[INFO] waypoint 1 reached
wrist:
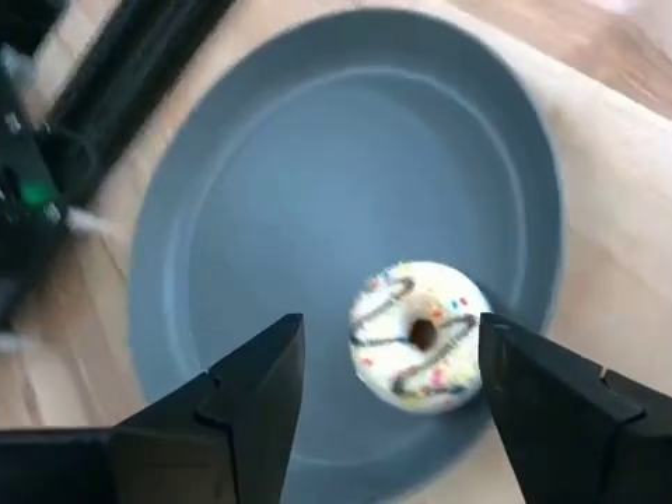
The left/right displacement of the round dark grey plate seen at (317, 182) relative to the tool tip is 2.8 cm to the left.
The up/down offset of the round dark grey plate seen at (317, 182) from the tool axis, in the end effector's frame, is 1.5 cm up.
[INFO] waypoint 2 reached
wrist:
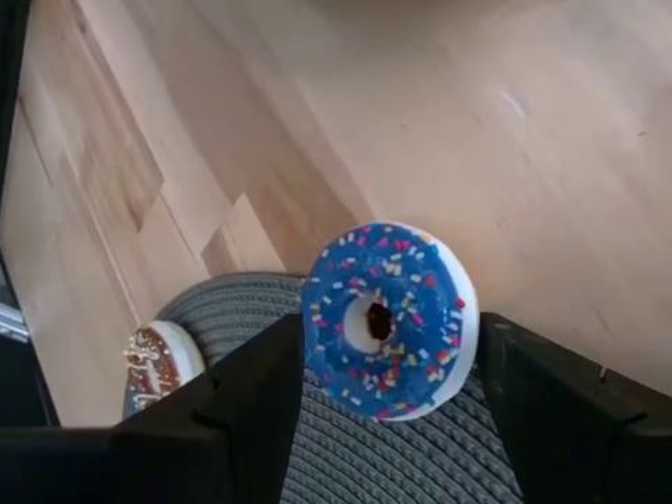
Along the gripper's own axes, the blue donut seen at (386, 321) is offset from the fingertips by 0.3 cm to the left, 0.4 cm up and 0.1 cm back.
